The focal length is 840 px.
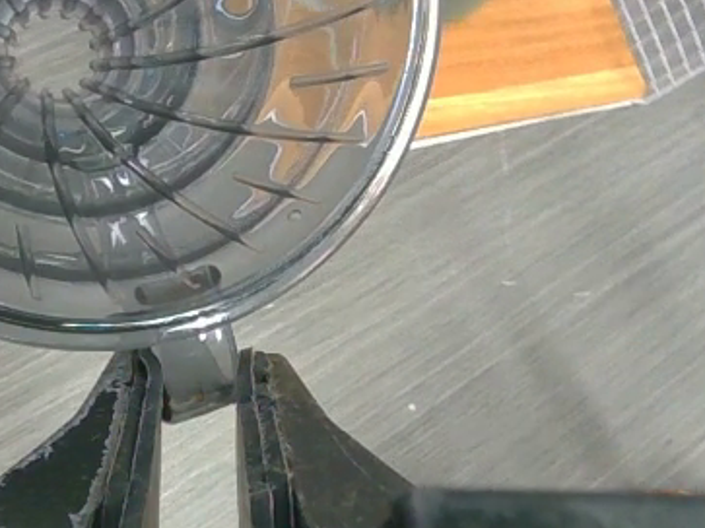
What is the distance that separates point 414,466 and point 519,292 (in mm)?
120

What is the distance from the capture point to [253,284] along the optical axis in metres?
0.145

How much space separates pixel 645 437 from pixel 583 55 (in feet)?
0.755

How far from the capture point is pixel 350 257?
1.485 ft

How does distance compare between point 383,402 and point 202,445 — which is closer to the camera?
point 202,445

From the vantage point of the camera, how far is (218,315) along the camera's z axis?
14.0 centimetres

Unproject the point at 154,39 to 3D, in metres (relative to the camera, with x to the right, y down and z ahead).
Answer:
(-0.040, -0.045, 0.166)

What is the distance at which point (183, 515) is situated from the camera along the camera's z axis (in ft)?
1.255

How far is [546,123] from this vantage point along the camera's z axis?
53.1cm

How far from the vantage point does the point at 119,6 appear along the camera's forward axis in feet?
0.536

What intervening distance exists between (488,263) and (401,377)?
8.8 centimetres

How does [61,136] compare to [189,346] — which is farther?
[61,136]

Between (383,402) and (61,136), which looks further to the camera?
(383,402)

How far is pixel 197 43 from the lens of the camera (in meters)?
0.165

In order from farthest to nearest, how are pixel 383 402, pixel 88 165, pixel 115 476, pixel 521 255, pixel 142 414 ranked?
pixel 521 255, pixel 383 402, pixel 88 165, pixel 142 414, pixel 115 476

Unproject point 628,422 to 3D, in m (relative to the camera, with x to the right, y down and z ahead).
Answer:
(0.152, 0.089, 0.500)

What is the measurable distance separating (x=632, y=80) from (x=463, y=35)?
0.119 m

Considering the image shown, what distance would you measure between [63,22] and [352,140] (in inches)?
2.48

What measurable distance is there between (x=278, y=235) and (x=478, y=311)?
33.8 cm

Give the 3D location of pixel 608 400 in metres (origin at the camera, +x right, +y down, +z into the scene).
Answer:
(0.141, 0.077, 0.498)

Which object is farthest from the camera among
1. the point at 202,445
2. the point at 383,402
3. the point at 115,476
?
the point at 383,402

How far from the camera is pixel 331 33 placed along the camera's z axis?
0.521 ft

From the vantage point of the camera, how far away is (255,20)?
163 mm
